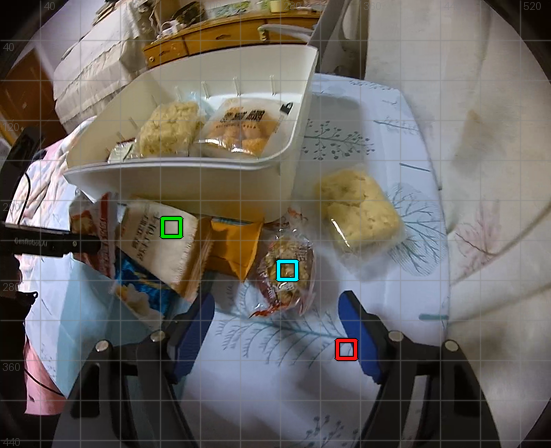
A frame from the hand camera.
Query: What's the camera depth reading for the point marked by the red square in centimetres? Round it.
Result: around 14 cm
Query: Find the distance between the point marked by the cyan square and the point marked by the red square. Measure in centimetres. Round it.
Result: around 8 cm
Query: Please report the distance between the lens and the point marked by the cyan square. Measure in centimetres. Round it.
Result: around 14 cm
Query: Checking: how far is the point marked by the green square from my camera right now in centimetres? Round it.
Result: around 16 cm
